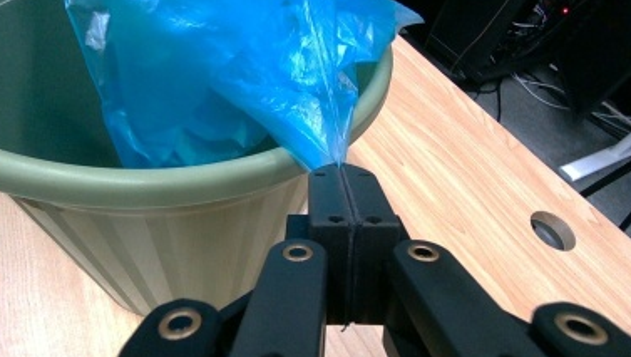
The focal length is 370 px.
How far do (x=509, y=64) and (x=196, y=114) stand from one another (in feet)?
6.31

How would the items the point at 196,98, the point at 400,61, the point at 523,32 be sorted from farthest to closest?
the point at 523,32
the point at 400,61
the point at 196,98

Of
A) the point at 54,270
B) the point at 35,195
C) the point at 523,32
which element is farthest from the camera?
the point at 523,32

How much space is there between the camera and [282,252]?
72 millimetres

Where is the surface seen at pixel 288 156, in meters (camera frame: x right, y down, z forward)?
(-0.008, -0.006, 0.106)

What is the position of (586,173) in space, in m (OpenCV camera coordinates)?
(1.065, -0.020, 1.461)

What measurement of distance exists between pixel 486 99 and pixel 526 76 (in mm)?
405

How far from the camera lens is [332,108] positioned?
0.12 metres

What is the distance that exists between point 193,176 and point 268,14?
64 millimetres

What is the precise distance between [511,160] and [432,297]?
468mm

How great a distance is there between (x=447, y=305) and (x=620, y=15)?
2.00 metres

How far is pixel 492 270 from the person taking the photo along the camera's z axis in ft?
1.16

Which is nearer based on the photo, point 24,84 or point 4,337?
point 24,84

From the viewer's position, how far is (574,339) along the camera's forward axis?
0.05 meters

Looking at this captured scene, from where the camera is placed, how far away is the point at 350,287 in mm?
81

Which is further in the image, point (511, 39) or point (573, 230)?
point (511, 39)

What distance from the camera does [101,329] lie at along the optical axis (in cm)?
24.9

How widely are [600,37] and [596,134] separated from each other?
1.397 ft

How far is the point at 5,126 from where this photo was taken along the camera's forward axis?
0.19 m

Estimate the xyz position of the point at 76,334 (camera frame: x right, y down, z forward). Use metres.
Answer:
(-0.165, 0.108, 0.243)

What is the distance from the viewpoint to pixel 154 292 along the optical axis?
191mm

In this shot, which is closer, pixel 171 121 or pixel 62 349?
pixel 171 121

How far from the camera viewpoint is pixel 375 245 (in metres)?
0.08
